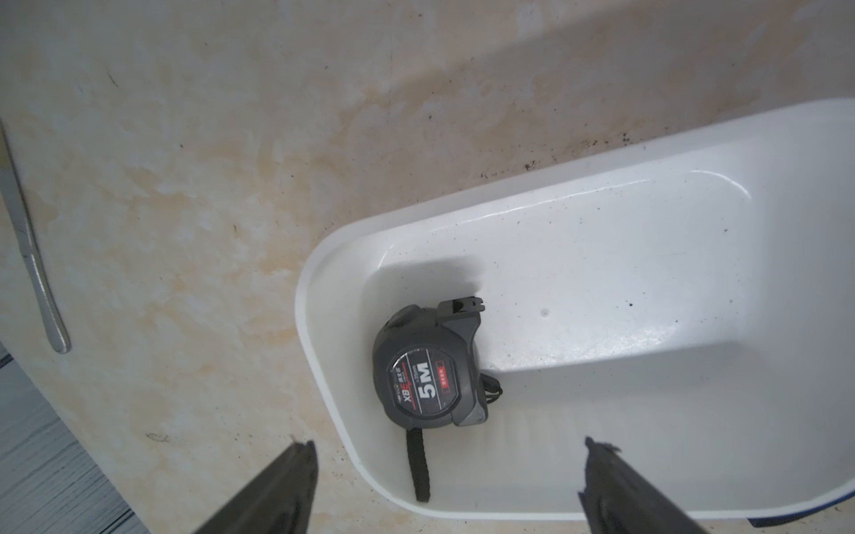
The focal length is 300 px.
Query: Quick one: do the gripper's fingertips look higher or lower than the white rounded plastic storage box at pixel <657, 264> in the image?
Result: lower
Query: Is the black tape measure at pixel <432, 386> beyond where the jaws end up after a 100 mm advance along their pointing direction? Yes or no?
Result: no
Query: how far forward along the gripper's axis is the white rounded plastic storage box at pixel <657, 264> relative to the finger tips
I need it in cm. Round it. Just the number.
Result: 9
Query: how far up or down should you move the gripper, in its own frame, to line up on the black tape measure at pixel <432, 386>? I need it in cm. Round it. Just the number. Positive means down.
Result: 4
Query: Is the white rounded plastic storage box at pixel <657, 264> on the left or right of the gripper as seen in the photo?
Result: right
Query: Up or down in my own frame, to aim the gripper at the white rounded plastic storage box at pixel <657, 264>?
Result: up
